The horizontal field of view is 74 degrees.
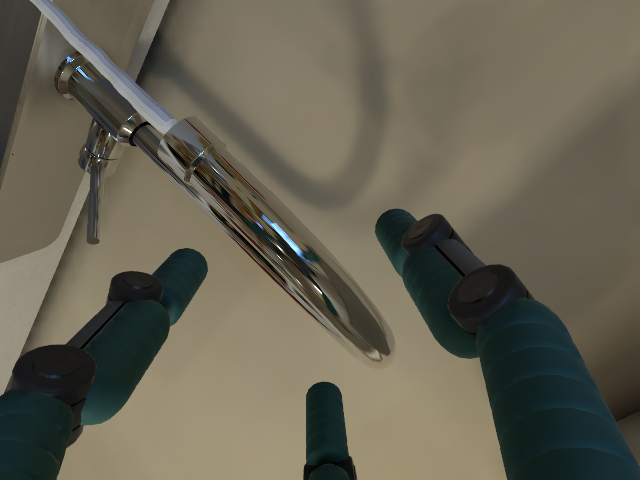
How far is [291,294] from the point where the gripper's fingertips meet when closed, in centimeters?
19.7

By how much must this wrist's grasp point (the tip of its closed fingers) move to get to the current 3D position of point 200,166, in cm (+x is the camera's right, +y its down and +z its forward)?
(-4.4, -5.9, 1.6)

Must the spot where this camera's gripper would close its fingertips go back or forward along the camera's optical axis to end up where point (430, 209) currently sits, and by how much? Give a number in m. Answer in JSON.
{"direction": "forward", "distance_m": 0.228}

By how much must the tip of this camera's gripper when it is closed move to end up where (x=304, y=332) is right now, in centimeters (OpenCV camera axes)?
(-1.1, 7.9, 33.3)

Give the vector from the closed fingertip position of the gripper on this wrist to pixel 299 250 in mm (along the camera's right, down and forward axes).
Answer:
(-2, -24, 15)

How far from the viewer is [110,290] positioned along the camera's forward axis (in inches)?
4.88

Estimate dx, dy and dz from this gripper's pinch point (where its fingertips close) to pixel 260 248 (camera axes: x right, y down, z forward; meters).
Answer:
(-0.019, -0.025, 0.018)

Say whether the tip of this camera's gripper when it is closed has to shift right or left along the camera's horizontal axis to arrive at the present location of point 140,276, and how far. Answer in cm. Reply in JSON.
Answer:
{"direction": "left", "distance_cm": 4.8}

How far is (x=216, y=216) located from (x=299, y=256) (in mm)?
210

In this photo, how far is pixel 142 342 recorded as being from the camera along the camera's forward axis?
0.11 metres

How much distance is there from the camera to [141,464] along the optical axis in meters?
0.73

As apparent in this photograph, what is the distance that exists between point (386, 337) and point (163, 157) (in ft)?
0.45

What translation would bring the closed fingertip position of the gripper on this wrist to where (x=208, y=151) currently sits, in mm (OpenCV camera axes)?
(-40, -66, 16)

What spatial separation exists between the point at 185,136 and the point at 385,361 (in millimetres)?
152

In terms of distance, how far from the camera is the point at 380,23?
359mm

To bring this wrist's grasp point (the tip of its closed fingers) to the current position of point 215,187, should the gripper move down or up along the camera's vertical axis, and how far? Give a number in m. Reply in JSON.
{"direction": "up", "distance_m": 0.050}

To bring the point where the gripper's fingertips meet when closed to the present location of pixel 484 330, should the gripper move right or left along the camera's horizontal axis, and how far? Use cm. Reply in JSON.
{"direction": "right", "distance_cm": 3.7}

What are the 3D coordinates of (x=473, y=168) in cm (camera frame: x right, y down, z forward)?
(13.1, -6.1, 36.6)

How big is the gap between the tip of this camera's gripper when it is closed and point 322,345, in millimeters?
341

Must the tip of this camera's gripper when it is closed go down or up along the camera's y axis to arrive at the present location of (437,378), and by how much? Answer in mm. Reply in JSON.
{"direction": "down", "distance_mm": 116}
